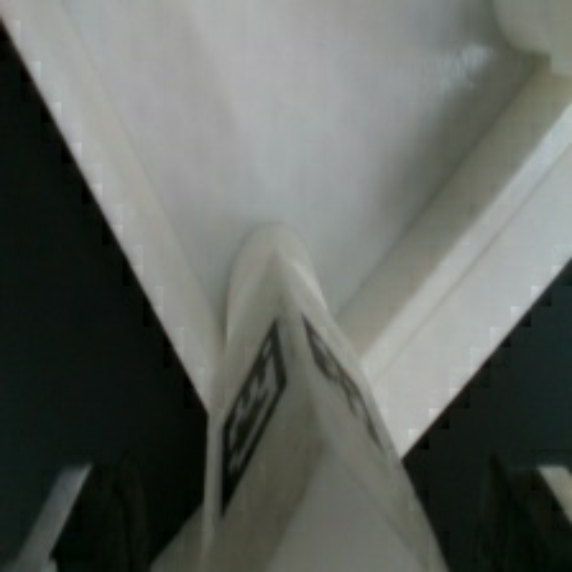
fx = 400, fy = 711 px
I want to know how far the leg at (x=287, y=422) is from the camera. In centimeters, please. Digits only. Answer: 7.0
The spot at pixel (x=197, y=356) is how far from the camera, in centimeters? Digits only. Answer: 12.6
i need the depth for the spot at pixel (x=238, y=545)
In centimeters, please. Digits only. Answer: 6.8
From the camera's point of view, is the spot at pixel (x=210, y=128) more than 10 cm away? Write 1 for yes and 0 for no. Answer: 1
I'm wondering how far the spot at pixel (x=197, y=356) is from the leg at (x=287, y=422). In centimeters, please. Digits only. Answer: 6.3
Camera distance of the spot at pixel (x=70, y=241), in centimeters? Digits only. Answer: 14.1
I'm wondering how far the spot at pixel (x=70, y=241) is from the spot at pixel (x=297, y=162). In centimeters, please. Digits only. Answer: 8.1
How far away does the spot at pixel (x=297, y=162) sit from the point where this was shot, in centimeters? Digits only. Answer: 14.6
